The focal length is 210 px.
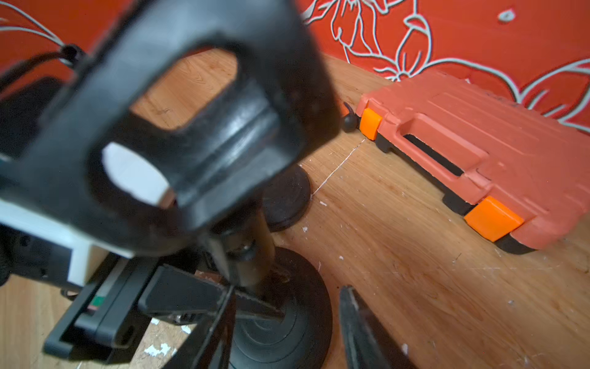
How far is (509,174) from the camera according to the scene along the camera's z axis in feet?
0.74

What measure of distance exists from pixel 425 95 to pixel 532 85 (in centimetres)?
19.3

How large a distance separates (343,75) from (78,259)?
54.6 centimetres

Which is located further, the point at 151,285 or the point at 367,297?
the point at 367,297

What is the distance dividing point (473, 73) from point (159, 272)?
56.4 cm

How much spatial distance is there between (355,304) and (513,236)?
0.787 feet

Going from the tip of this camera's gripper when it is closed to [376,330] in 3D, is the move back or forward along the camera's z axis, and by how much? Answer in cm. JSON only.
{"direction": "back", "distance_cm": 2.5}

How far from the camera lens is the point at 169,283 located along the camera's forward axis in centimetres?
10.9

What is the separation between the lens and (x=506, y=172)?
228 mm

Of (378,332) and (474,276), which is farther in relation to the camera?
(474,276)

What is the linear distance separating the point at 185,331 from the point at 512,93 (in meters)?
0.59

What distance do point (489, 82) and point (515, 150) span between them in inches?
8.57

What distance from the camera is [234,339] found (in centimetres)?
18.7

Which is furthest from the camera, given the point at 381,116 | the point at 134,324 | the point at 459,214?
the point at 381,116

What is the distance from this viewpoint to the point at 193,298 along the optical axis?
0.367 feet

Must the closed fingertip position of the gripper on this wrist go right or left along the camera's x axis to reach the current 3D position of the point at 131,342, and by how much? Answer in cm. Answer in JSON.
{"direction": "left", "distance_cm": 8.0}

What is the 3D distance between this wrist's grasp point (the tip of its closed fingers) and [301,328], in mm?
121

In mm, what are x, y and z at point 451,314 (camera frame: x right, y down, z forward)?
(155, 119, 196)

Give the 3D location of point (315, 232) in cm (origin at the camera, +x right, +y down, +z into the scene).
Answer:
(3.2, 5.9, 25.1)

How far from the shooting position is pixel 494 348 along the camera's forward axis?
180 mm

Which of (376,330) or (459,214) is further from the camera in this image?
(459,214)

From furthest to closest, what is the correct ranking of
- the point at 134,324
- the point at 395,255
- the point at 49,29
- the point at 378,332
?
the point at 49,29 > the point at 395,255 > the point at 134,324 > the point at 378,332

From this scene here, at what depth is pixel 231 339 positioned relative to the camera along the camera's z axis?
88mm

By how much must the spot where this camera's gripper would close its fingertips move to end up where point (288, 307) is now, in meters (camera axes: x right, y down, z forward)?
(-0.001, 0.064, 0.103)

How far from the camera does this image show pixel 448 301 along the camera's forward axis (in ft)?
0.67

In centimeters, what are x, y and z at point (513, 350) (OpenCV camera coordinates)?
(19.5, 13.8, 17.9)

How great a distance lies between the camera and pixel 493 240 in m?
0.23
